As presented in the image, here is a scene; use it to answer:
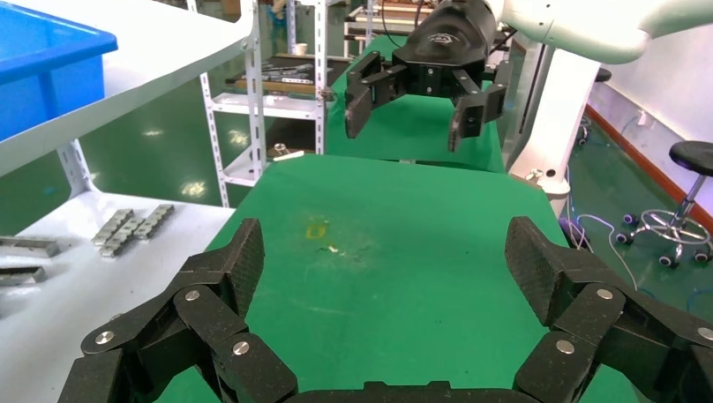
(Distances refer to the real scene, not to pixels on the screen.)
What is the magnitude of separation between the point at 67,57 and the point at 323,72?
1095mm

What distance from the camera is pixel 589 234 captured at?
87.61 inches

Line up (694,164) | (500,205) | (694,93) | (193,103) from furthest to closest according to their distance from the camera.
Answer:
(193,103)
(694,93)
(694,164)
(500,205)

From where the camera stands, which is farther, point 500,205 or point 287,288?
point 500,205

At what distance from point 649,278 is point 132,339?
2467 millimetres

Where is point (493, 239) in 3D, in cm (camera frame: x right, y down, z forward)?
(24.2, 6.7, 67.7)

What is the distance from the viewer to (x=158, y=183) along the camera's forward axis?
2.442 meters

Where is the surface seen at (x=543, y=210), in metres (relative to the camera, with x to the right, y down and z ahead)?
(0.374, 0.018, 0.767)

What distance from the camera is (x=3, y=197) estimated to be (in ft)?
7.888

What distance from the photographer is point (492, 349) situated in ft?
1.590

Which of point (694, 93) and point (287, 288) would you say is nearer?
point (287, 288)

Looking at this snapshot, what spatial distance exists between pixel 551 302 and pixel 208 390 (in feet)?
1.357

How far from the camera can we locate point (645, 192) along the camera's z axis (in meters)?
2.639

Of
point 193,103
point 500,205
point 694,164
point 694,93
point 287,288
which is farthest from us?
point 193,103

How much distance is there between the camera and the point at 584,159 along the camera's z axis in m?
3.042

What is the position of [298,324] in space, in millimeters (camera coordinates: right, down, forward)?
(-76, 161, 502)

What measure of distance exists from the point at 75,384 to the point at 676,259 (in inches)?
102.64

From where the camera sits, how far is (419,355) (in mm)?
471

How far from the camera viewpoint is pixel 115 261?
76.4 centimetres

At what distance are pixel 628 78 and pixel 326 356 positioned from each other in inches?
147.82

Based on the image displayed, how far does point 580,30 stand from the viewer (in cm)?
47.0

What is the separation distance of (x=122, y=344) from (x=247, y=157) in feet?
6.358

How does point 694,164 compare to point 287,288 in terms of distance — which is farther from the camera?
point 694,164
